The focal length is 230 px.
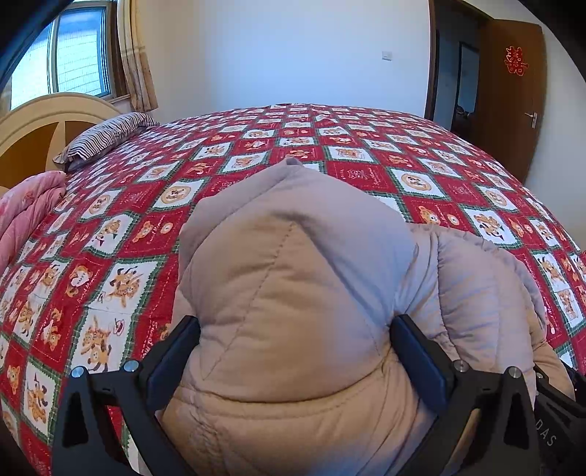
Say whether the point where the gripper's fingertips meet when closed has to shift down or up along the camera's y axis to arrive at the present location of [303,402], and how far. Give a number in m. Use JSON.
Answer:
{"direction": "down", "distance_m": 0.021}

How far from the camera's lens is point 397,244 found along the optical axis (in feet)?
0.34

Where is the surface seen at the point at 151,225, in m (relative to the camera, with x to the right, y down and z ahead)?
(-0.200, -0.037, 0.265)

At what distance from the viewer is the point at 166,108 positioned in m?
1.44

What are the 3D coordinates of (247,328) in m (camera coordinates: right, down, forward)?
(-0.018, 0.028, 0.080)

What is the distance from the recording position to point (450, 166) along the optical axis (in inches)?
15.11

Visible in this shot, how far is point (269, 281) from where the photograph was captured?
8.4cm

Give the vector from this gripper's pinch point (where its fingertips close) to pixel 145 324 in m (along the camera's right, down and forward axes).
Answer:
(-0.131, 0.029, 0.029)

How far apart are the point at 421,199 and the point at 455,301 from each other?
0.22m

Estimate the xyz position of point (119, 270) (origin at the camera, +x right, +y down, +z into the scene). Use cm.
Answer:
(-20.7, 2.1, 20.6)

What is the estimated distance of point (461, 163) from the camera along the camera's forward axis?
1.347 feet

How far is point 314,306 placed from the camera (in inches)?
3.20

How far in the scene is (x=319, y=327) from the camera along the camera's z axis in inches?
3.13

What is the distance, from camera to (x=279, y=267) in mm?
85

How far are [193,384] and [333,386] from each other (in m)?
0.06

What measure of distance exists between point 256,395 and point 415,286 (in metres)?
0.09

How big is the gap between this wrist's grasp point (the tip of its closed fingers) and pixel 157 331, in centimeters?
12.3

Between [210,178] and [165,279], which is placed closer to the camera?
[165,279]

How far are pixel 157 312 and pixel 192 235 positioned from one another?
0.355 ft

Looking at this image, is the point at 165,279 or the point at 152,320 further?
the point at 165,279

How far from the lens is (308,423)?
2.51 inches

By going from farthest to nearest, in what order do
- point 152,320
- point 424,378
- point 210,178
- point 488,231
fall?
point 210,178 → point 488,231 → point 152,320 → point 424,378

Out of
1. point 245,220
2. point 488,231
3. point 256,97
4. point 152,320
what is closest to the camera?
point 245,220

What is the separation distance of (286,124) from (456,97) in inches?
161.23

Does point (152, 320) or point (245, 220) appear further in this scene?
point (152, 320)

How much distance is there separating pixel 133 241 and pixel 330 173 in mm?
295

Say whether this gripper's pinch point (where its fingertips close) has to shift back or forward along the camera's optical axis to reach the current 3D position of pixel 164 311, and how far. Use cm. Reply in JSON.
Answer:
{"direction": "forward", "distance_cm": 4.0}
